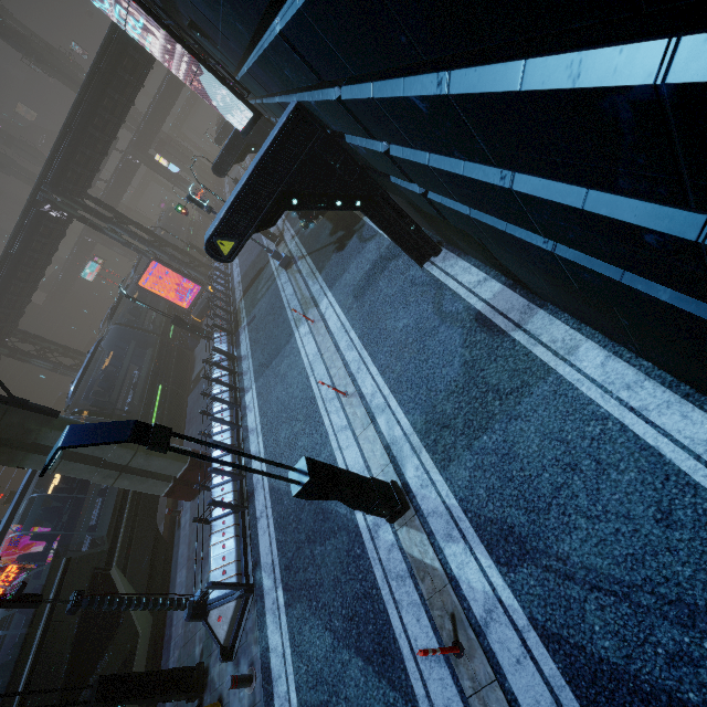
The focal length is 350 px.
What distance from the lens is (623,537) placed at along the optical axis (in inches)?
178

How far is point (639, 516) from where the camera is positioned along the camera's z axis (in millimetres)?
4496

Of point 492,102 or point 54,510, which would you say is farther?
point 54,510

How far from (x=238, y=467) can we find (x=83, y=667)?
10.4m

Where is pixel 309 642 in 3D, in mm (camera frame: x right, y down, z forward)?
(-899, 5950, 7281)

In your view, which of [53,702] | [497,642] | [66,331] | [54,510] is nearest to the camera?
[497,642]

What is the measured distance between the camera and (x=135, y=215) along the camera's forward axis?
68.8 metres

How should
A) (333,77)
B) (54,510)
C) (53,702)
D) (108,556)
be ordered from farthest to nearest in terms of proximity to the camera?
(54,510) > (108,556) > (53,702) > (333,77)

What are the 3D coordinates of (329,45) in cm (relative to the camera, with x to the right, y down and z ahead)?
(-22, -287, 330)

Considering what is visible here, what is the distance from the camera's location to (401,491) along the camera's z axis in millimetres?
7168

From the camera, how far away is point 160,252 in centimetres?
2812

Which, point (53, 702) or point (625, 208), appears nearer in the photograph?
point (625, 208)

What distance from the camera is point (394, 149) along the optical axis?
488 cm

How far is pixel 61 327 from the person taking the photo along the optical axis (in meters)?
51.7

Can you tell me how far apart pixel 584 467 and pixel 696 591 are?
1.62m

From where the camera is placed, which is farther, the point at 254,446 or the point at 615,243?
the point at 254,446

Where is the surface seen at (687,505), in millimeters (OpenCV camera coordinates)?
(3995, 1816, 4227)

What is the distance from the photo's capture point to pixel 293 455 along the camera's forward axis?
1055 centimetres

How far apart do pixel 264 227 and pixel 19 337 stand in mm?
35354

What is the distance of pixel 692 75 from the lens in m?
1.18

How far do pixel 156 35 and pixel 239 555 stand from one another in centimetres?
2881

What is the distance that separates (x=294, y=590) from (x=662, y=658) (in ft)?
22.3

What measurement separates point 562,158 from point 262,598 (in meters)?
10.6
